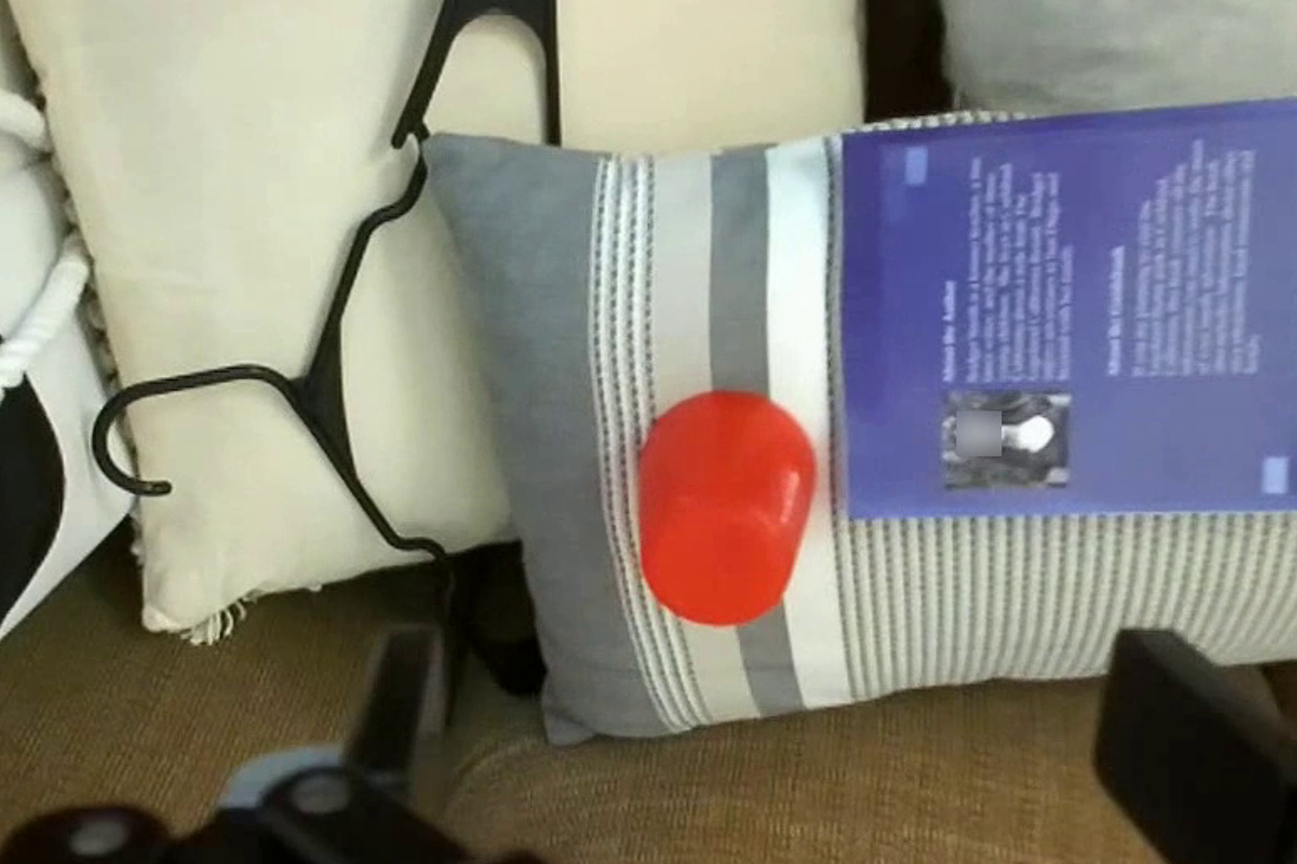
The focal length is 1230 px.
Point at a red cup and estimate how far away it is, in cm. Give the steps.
Position in the image: (730, 457)
Edge pixels: (640, 508), (809, 508)
Apparent size = 809 - 640 = 169 px
Physical size ≈ 6.5 cm
Depth = focal length · physical size / apparent size = 1230 · 6.5 / 169 = 47.3 cm
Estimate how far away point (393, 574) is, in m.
0.711
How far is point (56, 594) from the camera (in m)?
0.689
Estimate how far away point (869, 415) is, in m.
0.502
